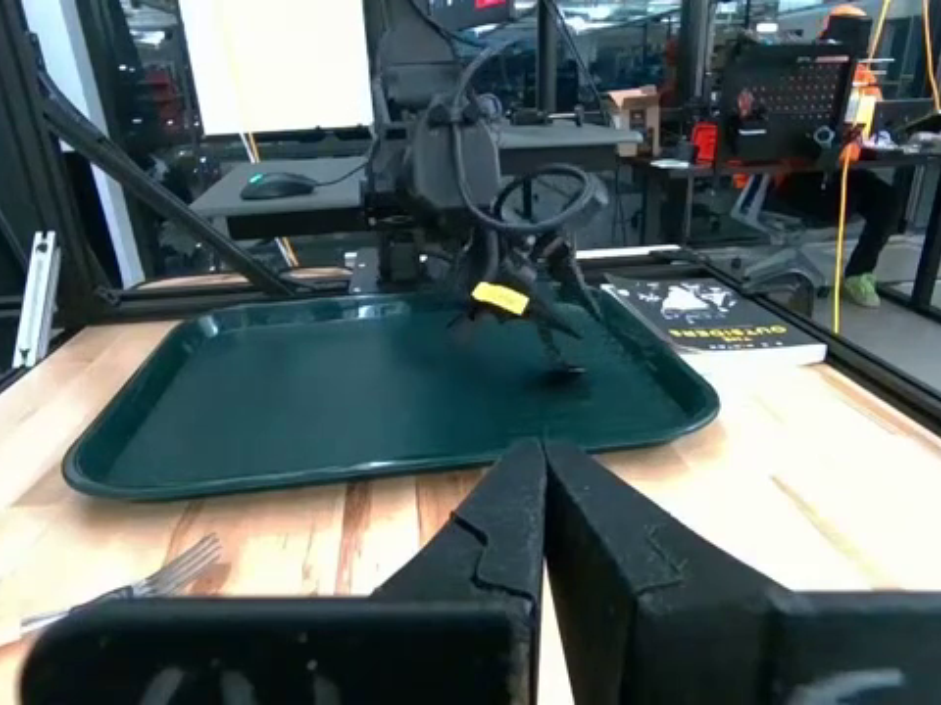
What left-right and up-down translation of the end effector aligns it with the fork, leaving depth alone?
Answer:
176 mm left, 177 mm down
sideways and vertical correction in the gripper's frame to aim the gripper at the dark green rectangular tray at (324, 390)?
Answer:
144 mm left, 161 mm down
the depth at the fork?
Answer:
347 mm
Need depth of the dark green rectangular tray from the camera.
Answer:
534 mm
